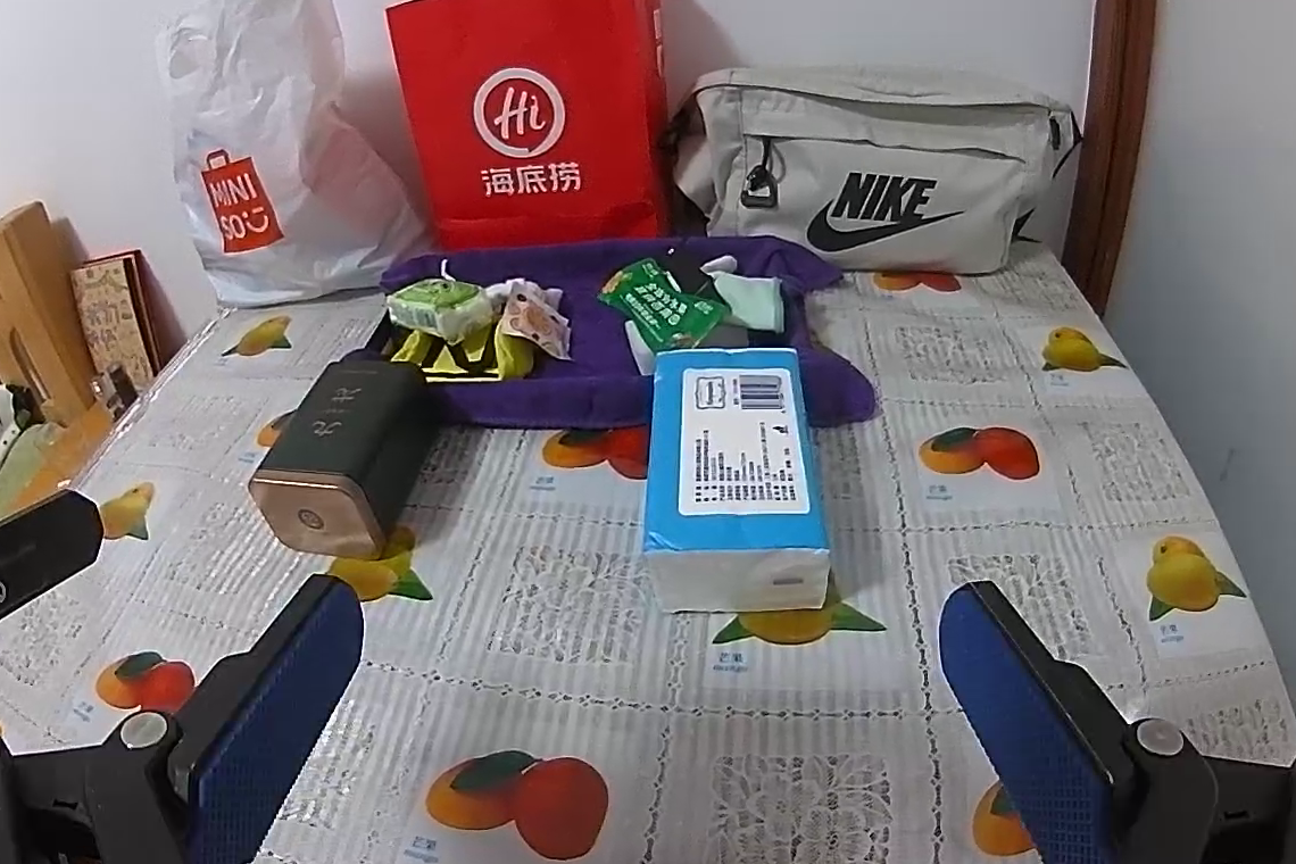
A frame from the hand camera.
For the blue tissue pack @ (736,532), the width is 8.7 cm.
